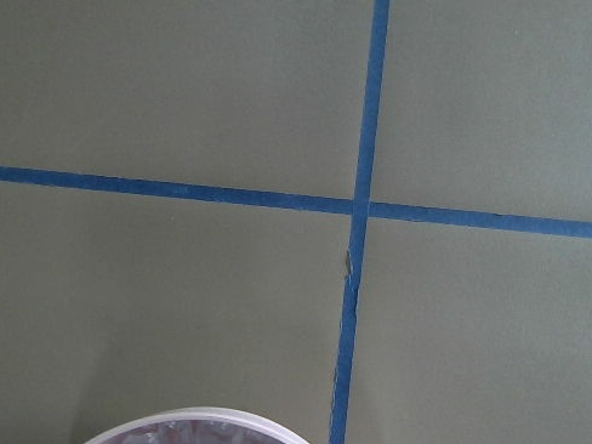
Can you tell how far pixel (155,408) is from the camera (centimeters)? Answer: 37.3 centimeters.
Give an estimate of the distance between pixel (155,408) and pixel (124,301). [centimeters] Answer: 7.5 centimeters.
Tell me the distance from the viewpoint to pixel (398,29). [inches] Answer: 15.0 inches.
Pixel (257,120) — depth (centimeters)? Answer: 38.0 centimeters.
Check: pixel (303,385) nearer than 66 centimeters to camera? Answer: Yep.
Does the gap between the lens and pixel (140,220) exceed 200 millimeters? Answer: Yep.
